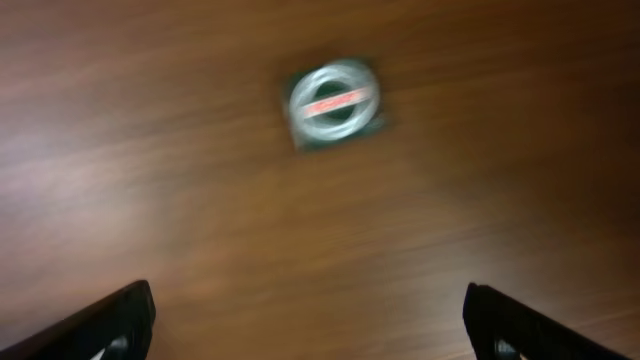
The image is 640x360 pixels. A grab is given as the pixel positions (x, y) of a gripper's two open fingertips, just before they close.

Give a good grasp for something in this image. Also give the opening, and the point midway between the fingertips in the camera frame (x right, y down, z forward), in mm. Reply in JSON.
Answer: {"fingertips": [[293, 71], [371, 145]], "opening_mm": 90, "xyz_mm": [14, -59, 275]}

